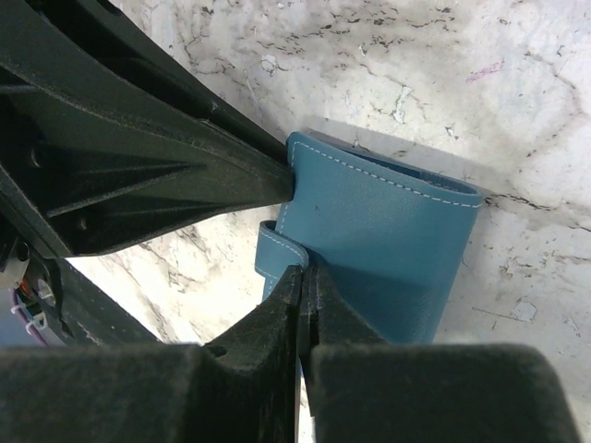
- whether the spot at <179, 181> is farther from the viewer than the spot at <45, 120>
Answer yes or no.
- yes
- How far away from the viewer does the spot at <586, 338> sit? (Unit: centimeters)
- I'd estimate 12 centimetres.
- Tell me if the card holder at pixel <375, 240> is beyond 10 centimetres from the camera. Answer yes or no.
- yes
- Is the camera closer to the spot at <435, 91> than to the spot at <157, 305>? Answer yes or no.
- yes
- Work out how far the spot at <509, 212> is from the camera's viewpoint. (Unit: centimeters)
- I'd say 12 centimetres.
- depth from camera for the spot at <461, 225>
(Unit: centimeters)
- Looks like 12 centimetres.
